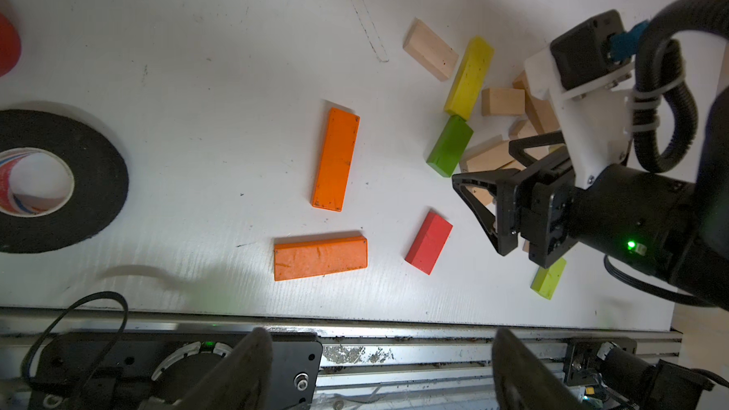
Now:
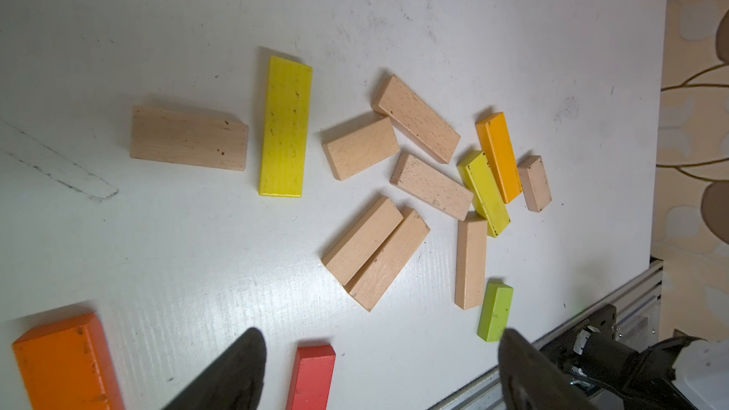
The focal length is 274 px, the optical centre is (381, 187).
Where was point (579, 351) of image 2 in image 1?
[602, 357]
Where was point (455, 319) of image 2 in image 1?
[518, 265]
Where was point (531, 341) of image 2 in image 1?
[565, 326]
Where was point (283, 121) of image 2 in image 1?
[474, 64]
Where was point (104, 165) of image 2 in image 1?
[388, 46]
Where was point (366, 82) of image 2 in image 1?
[513, 68]
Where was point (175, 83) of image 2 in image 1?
[429, 22]
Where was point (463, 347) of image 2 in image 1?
[518, 292]
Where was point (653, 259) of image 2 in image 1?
[673, 329]
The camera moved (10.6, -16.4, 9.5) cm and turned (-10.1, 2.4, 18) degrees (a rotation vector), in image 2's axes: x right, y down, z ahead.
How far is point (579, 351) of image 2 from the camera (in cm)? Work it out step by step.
In image 1: (602, 357)
Lens distortion: small, but non-square pixels can throw off triangulation
Depth by eye ≈ 39.5 cm
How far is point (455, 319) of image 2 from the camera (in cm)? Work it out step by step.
In image 1: (518, 265)
Lens distortion: small, but non-square pixels can throw off triangulation
Depth by eye ≈ 30.1 cm
